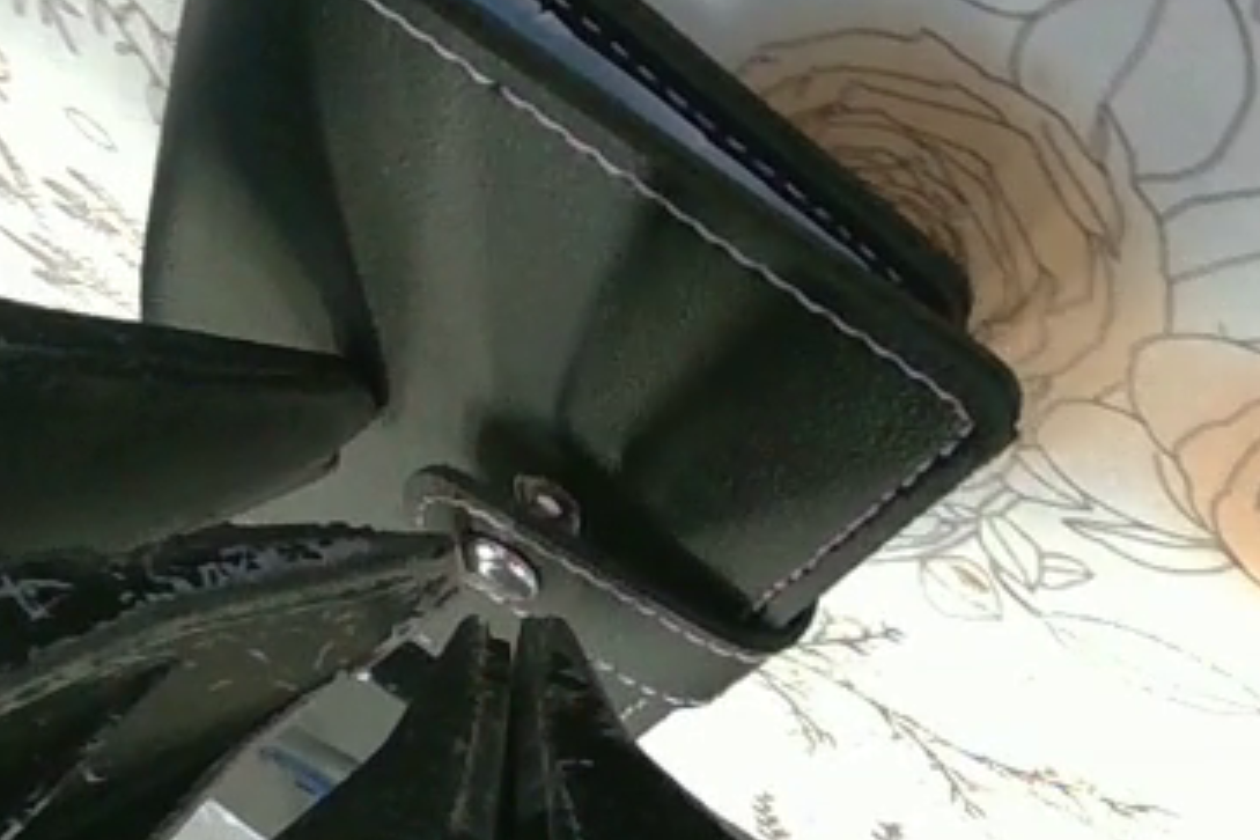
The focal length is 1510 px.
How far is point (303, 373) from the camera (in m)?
0.153
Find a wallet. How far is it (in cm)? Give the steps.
Position in the image: (484, 199)
Endpoints: (182, 33), (836, 577)
Apparent size = √((836 - 182)² + (577 - 33)²) = 851 px
Real size ≈ 7.9 cm
Distance from the camera = focal length × real size / apparent size = 1510 × 7.9 / 851 = 14.0 cm
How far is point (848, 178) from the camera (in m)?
0.119
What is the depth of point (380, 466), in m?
0.166
